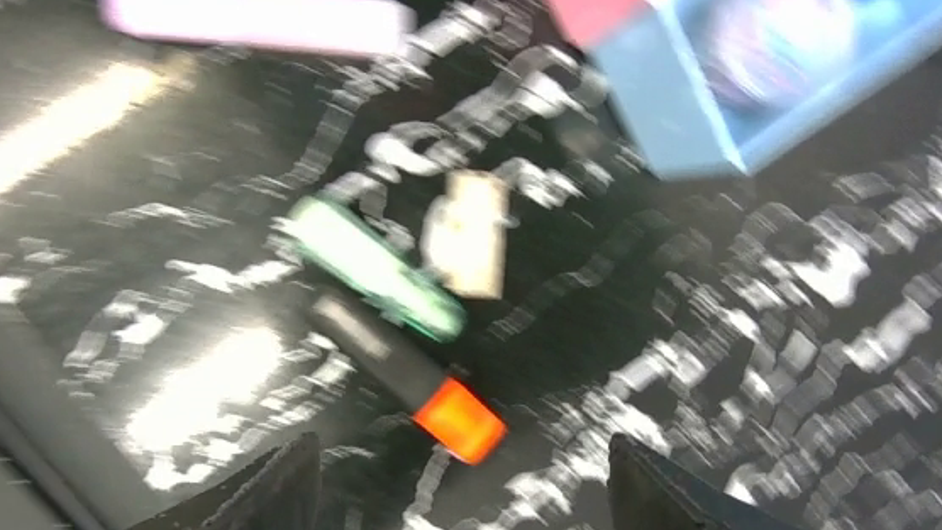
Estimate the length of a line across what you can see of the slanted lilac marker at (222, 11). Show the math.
True span ~ 13.2 cm
Opposite edges: (99, 1), (413, 27)
Span in pixels = sqrt((413 - 99)**2 + (27 - 1)**2) = 315 px
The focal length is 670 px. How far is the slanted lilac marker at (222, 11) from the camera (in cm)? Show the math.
Depth = focal length * true span / span in pixels = 670 * 13.2 / 315 = 28.1 cm
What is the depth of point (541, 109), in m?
0.32
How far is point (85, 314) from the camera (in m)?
0.29
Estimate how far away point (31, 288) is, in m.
0.28
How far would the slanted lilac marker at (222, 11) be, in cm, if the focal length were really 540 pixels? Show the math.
Depth = focal length * true span / span in pixels = 540 * 13.2 / 315 = 22.6 cm
